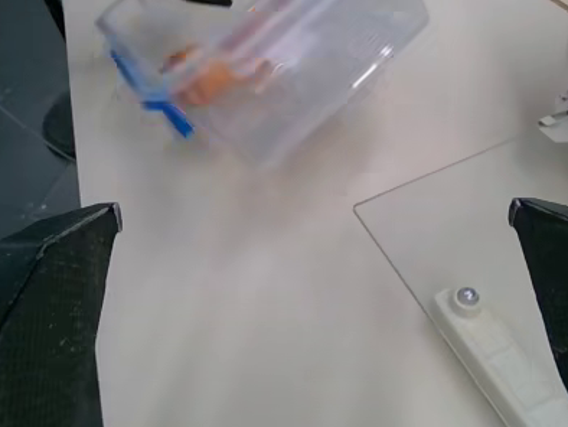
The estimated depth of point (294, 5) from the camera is 26.9 centimetres.
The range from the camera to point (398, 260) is 30.4 centimetres.
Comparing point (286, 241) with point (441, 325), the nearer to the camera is point (441, 325).
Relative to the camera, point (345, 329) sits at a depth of 28.3 centimetres.
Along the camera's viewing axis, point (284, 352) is 28.1 centimetres out.
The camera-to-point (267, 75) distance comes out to 27.9 centimetres.
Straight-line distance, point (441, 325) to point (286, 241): 9.9 centimetres.
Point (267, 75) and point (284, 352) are 13.6 centimetres apart.
